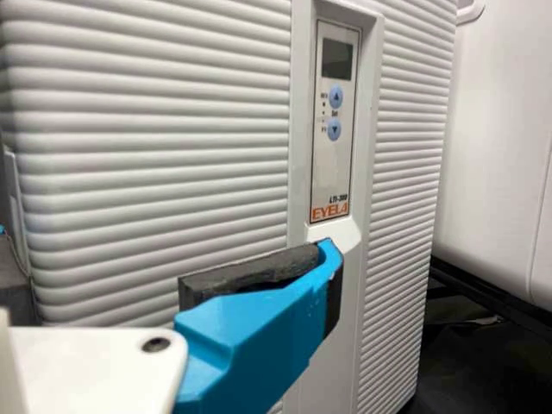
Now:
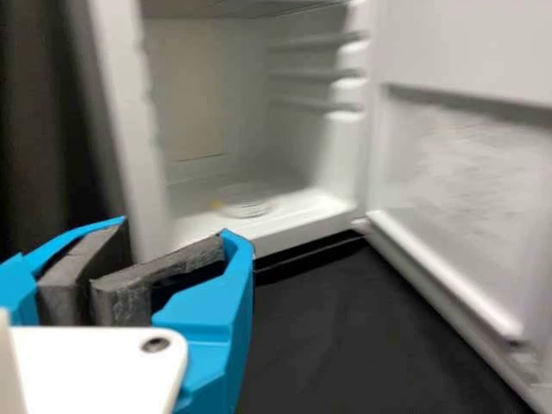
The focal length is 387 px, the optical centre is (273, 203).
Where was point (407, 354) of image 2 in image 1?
out of view
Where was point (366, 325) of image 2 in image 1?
out of view
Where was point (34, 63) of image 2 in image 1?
out of view
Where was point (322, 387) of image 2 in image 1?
out of view
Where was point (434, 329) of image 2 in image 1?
out of view
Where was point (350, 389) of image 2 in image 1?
out of view
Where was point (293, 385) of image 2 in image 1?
out of view
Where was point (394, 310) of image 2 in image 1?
out of view
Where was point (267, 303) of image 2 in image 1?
out of view
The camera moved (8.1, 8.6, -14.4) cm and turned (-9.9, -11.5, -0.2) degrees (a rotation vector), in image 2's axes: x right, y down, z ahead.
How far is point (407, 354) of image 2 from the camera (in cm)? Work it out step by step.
Same point in image 1: out of view, so can't triangulate
Depth ≈ 37.6 cm
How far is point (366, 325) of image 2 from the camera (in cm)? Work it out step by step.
Same point in image 1: out of view, so can't triangulate
Depth ≈ 40.9 cm
